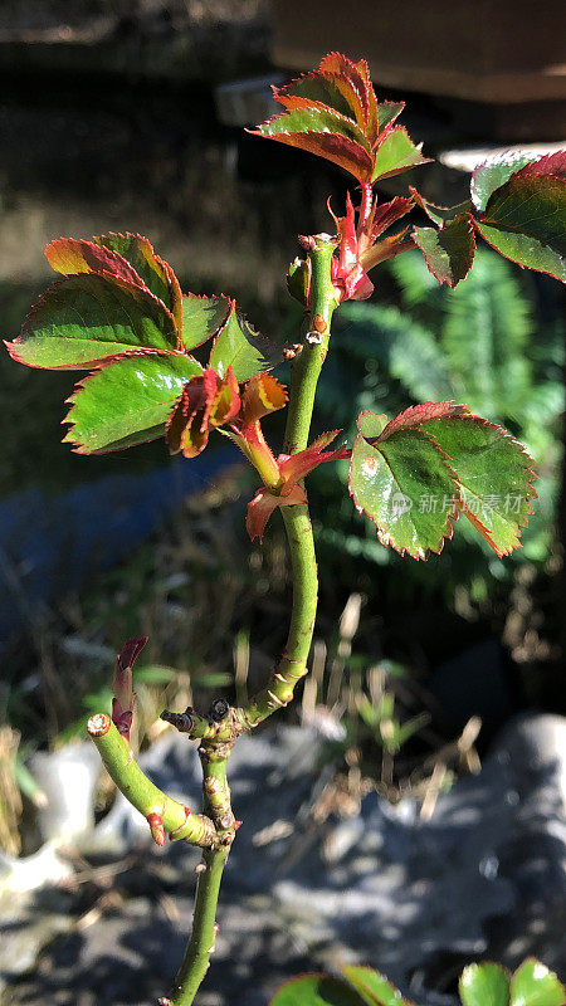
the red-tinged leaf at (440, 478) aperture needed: 3 cm
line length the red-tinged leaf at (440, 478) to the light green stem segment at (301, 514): 4 cm
